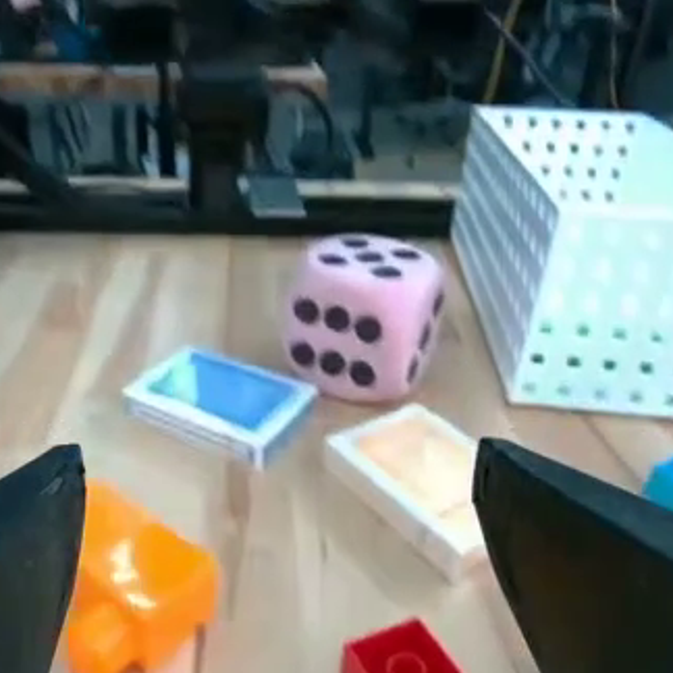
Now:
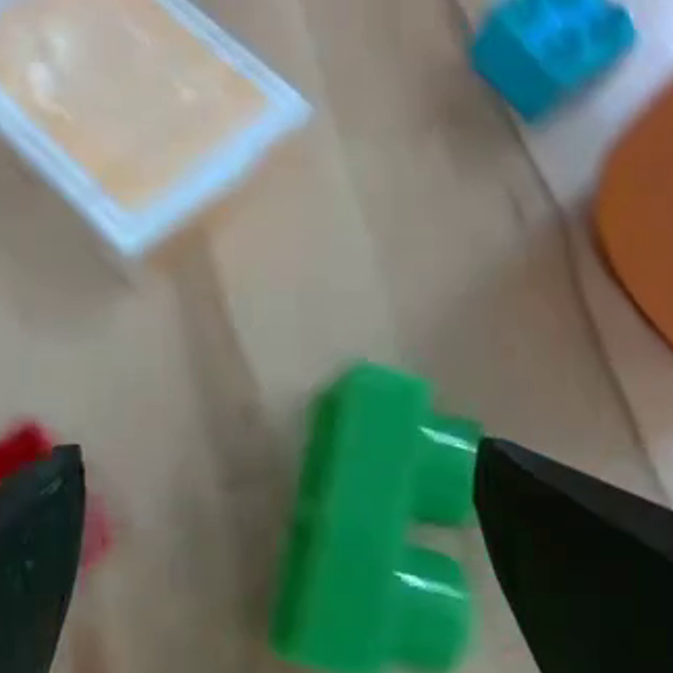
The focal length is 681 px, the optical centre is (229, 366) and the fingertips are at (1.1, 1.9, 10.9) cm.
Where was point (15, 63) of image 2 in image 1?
[385, 454]
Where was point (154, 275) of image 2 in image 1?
[465, 579]
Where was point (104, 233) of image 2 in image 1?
[449, 543]
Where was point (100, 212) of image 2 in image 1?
[444, 532]
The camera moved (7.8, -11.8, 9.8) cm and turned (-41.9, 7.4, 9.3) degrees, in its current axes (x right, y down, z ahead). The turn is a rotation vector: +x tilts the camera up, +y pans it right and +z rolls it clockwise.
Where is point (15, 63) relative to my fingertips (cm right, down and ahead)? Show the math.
Match in image 1: (385, 454)
Lens distortion: small
Without the rotation = (385, 454) rotated by (41.9, -7.4, -9.3) degrees = (281, -123)
Disparity in x = 281 - 15 = 266 px
Pixels from centre = 281 - 229 = 52 px
Depth = (focal length × move right - pixels from centre × move ahead) / disparity = (681 × 7.8 - 52 × 9.8) / 266 = (5311.8 - 509.6) / 266 = 4802.2 / 266 = 18.1 cm
Right of the camera = (x - centre x) × depth / focal length = (15 - 229) × 18.1 / 681 = -5.7 cm
Down from the camera = (y - centre y) × depth / focal length = (63 - 366) × 18.1 / 681 = -8.1 cm
From the fingertips = (right, down, depth) - fingertips = (-5.7, -8.1, 18.1) - (1.1, 1.9, 10.9) = (-6.8, -10.0, 7.2) cm
Is that point where the fingertips would close? no
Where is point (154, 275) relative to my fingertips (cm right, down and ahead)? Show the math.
Match in image 1: (465, 579)
Lens distortion: small
Without the rotation = (465, 579) rotated by (41.9, -7.4, -9.3) degrees = (368, 21)
Disparity in y = 21 - 275 = -254 px
Pixels from centre = 21 - 366 = -345 px
Depth = (focal length × move down - pixels from centre × move ahead) / disparity = (681 × (-11.8) - (-345) × 9.8) / (-254) = (-8035.8 - (-3381)) / (-254) = -4654.8 / (-254) = 18.3 cm
Right of the camera = (x - centre x) × depth / focal length = (154 - 229) × 18.3 / 681 = -2.0 cm
Down from the camera = (y - centre y) × depth / focal length = (275 - 366) × 18.3 / 681 = -2.4 cm
From the fingertips = (right, down, depth) - fingertips = (-2.0, -2.4, 18.3) - (1.1, 1.9, 10.9) = (-3.1, -4.3, 7.4) cm
Is that point where the fingertips would close? no
